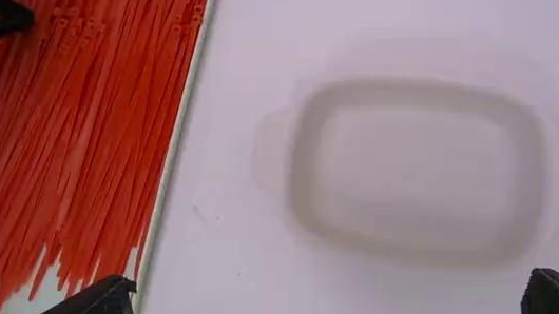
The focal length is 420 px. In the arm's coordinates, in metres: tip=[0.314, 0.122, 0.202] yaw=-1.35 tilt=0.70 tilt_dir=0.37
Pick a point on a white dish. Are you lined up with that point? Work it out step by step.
White dish: pixel (416, 164)
Spot straight below the gripper: (372, 260)
Error right in the picture ~ 0.038 m
Error up in the picture ~ 0.074 m
Picture right, in the arm's axes = (cos(yaw), sin(yaw)) = (cos(-1.35), sin(-1.35)) = (0.219, -0.976)
Picture up, in the arm's axes = (-sin(yaw), cos(yaw)) = (0.976, 0.219)
Move = error right * picture right + error up * picture up = 0.038 * (0.219, -0.976) + 0.074 * (0.976, 0.219) = (0.081, -0.021) m
Target = tip + move = (0.314, 0.122) + (0.081, -0.021) = (0.395, 0.101) m
Distance to move = sqrt(0.081**2 + (-0.021)**2) = 0.084 m
Lined up (within 0.02 m)? 0.084 >= 0.02, so no
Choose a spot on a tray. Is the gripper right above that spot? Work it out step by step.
Tray: pixel (147, 118)
Spot straight below the gripper: (372, 260)
Error right in the picture ~ -0.194 m
Error up in the picture ~ 0.123 m
Picture right, in the arm's axes = (cos(yaw), sin(yaw)) = (cos(-1.35), sin(-1.35)) = (0.219, -0.976)
Picture up, in the arm's axes = (-sin(yaw), cos(yaw)) = (0.976, 0.219)
Move = error right * picture right + error up * picture up = -0.194 * (0.219, -0.976) + 0.123 * (0.976, 0.219) = (0.078, 0.216) m
Target = tip + move = (0.314, 0.122) + (0.078, 0.216) = (0.392, 0.338) m
Distance to move = sqrt(0.078**2 + 0.216**2) = 0.230 m
Lined up (within 0.02 m)? 0.230 >= 0.02, so no
